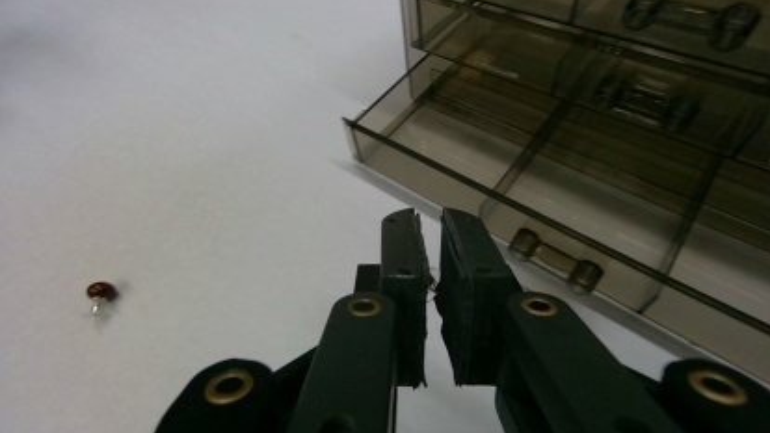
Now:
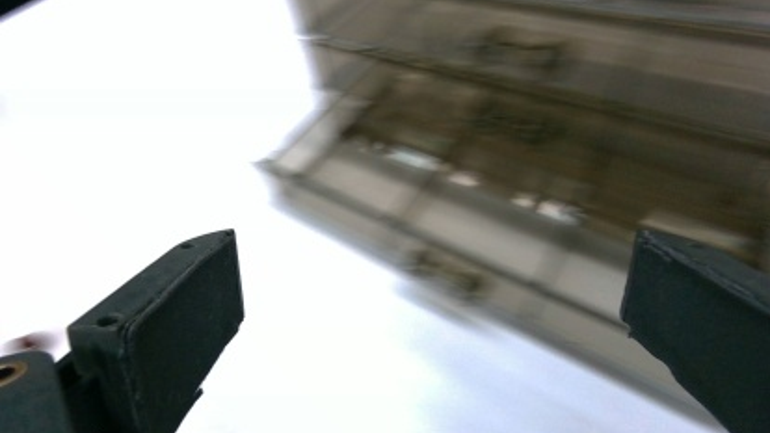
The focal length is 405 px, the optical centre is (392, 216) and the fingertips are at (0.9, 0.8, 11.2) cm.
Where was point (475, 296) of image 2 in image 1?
[585, 283]
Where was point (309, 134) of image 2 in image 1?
[389, 96]
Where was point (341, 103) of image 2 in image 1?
[421, 65]
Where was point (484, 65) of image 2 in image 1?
[628, 28]
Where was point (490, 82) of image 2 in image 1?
[631, 48]
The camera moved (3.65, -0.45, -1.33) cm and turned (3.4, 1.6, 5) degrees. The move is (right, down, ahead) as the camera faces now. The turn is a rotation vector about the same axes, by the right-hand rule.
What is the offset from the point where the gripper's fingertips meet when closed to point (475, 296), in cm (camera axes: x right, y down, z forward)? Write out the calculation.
Match in image 1: (585, 283)
Lens distortion: small
Without the rotation = (585, 283) rotated by (-3.4, -1.6, -5) degrees = (579, 290)
Shift in x = 579 - 475 = 104 px
Pixels from centre = 579 - 392 = 187 px
Depth = (focal length * move right - pixels from centre * move ahead) / shift = (405 * 3.65 - 187 * (-1.33)) / 104 = (1478.25 - (-248.71)) / 104 = 1726.96 / 104 = 16.6 cm
Right of the camera = (x - centre x) * depth / focal length = (475 - 392) * 16.6 / 405 = 3.4 cm
Down from the camera = (y - centre y) * depth / focal length = (296 - 216) * 16.6 / 405 = 3.3 cm
From the fingertips = (right, down, depth) - fingertips = (3.4, 3.3, 16.6) - (0.9, 0.8, 11.2) = (2.5, 2.5, 5.4) cm
Between the fingers? no
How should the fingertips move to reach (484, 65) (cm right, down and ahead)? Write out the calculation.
Match in image 1: (628, 28)
Lens distortion: small
Without the rotation = (628, 28) rotated by (-3.4, -1.6, -5) degrees = (592, 41)
Shift in x = 592 - 484 = 108 px
Pixels from centre = 592 - 392 = 200 px
Depth = (focal length * move right - pixels from centre * move ahead) / shift = (405 * 3.65 - 200 * (-1.33)) / 108 = (1478.25 - (-266)) / 108 = 1744.25 / 108 = 16.2 cm
Right of the camera = (x - centre x) * depth / focal length = (484 - 392) * 16.2 / 405 = 3.7 cm
Down from the camera = (y - centre y) * depth / focal length = (65 - 216) * 16.2 / 405 = -6.0 cm
From the fingertips = (right, down, depth) - fingertips = (3.7, -6.0, 16.2) - (0.9, 0.8, 11.2) = (2.8, -6.8, 5.0) cm
Between the fingers? no
